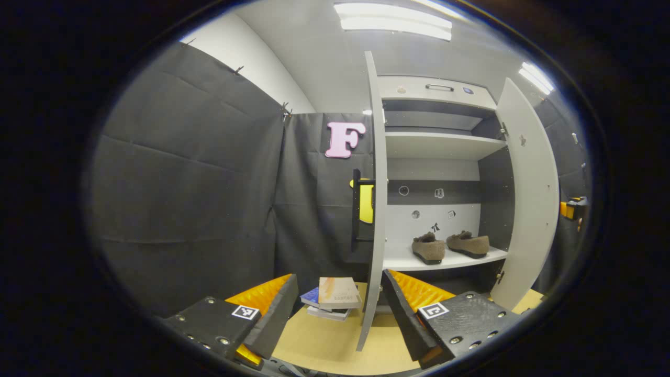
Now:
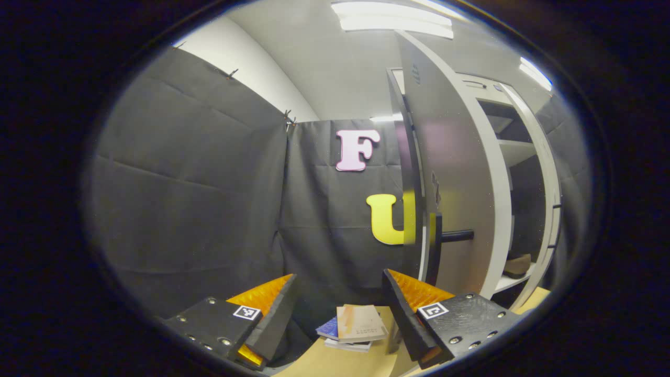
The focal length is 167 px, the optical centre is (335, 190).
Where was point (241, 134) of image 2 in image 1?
[244, 124]
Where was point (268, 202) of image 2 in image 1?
[265, 182]
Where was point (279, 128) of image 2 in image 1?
[277, 118]
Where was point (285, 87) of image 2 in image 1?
[284, 79]
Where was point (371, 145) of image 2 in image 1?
[357, 136]
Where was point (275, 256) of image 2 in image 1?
[268, 229]
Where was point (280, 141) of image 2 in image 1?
[278, 130]
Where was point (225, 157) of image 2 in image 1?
[231, 143]
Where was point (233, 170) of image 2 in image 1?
[237, 154]
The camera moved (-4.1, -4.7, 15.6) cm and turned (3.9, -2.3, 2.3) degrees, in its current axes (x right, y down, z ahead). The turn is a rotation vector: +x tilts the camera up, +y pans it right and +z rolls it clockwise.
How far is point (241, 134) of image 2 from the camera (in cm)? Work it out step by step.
Same point in image 1: (244, 124)
Lens distortion: too large to triangulate
Depth by eye ≈ 74.4 cm
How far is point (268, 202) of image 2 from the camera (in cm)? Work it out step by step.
Same point in image 1: (265, 182)
Lens distortion: small
With the camera's turn undone = (265, 182) rotated by (-3.9, 2.3, -2.3) degrees = (273, 196)
Disparity in y = 196 - 202 = -6 px, too small to triangulate
Depth by eye ≈ 87.1 cm
